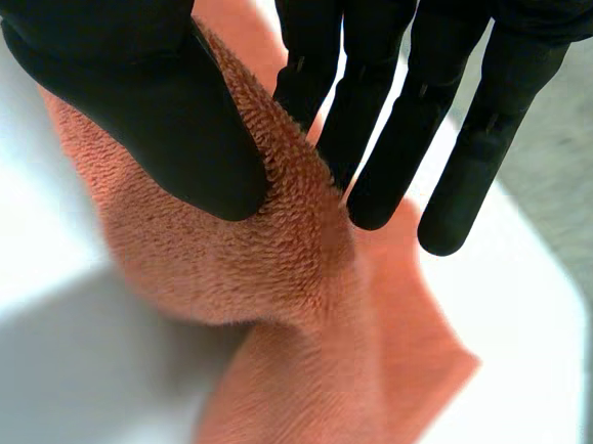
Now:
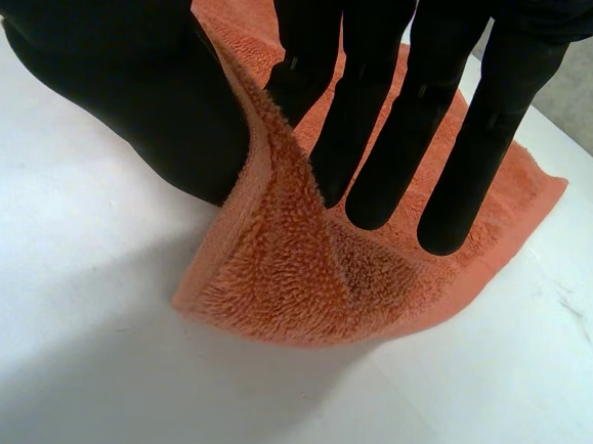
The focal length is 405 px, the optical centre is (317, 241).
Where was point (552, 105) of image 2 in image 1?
[459, 113]
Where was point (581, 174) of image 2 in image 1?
hidden
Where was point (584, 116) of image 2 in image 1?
hidden
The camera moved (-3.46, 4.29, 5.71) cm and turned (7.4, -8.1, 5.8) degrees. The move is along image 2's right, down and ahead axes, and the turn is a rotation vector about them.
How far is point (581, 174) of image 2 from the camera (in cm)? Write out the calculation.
Same point in image 1: hidden, so can't triangulate
Depth by eye ≈ 45.7 cm
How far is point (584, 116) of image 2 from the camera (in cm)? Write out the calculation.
Same point in image 1: hidden, so can't triangulate
Depth by eye ≈ 53.6 cm
